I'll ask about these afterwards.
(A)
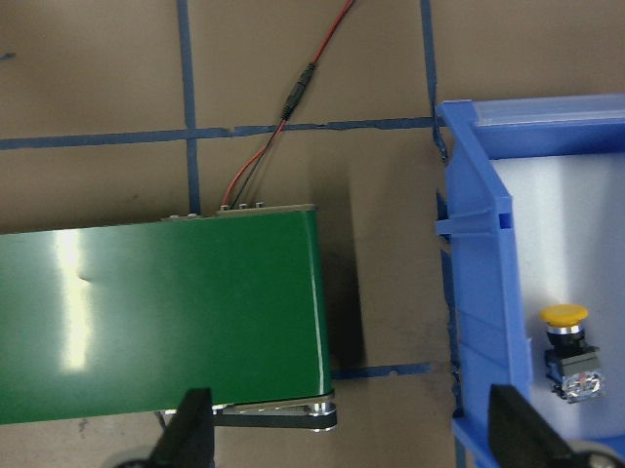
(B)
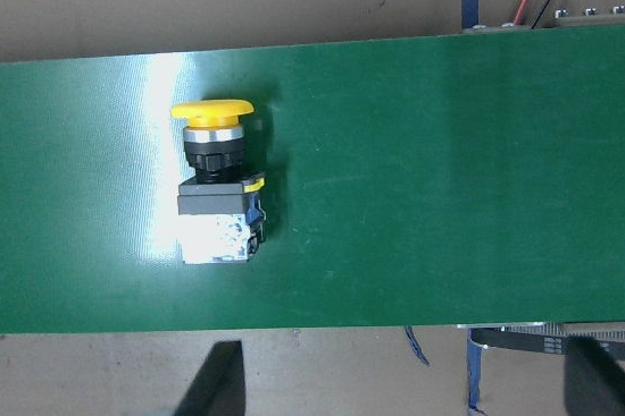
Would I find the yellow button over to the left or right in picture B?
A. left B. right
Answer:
A
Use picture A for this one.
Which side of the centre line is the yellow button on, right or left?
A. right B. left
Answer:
A
